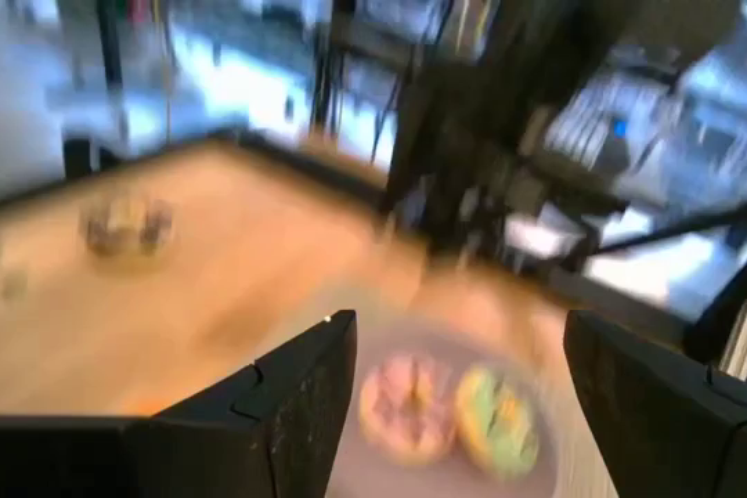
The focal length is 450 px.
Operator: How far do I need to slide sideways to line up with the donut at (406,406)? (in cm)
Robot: left 1.2cm
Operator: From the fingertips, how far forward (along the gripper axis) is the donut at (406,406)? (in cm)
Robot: 19.7cm
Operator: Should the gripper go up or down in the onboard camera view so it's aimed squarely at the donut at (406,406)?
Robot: down
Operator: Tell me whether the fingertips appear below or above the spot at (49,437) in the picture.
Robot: above
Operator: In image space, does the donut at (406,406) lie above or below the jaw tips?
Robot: below
